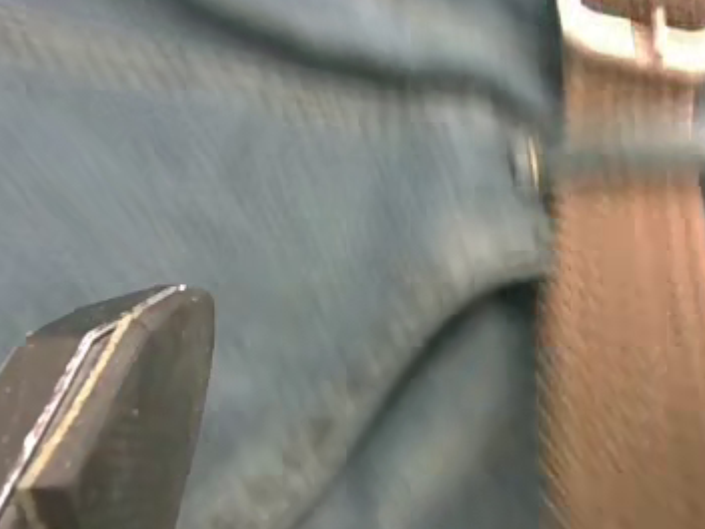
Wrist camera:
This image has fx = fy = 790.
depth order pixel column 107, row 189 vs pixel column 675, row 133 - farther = Pixel column 107, row 189.
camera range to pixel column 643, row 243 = 127 mm.
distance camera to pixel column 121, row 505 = 67 mm.
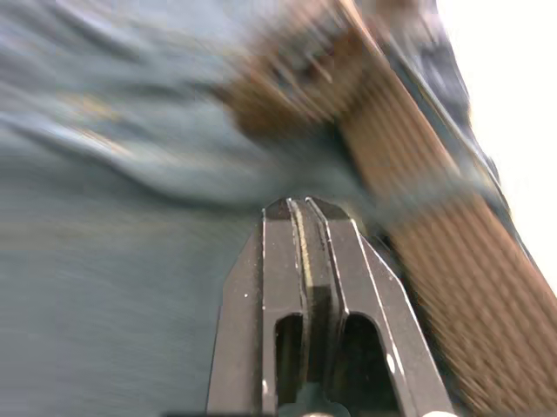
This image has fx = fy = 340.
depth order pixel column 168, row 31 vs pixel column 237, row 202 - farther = Pixel column 168, row 31.
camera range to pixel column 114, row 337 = 114 mm.
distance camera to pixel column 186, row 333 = 116 mm.
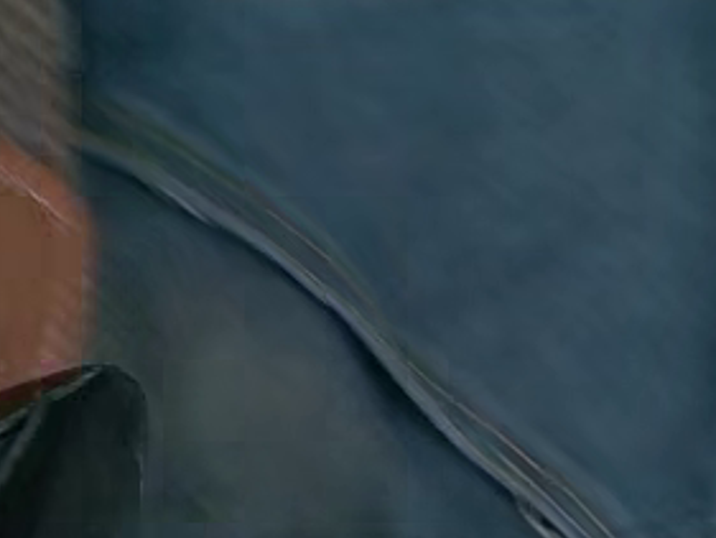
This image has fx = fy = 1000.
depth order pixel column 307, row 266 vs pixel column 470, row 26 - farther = Pixel column 470, row 26.
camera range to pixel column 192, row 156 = 194 mm.
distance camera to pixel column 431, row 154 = 221 mm.
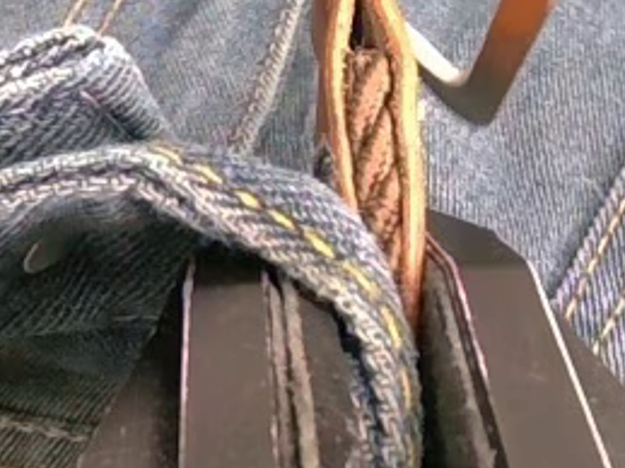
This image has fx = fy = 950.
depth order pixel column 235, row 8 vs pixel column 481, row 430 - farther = Pixel column 235, row 8.
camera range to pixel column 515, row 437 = 61 mm.
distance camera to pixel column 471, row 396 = 64 mm.
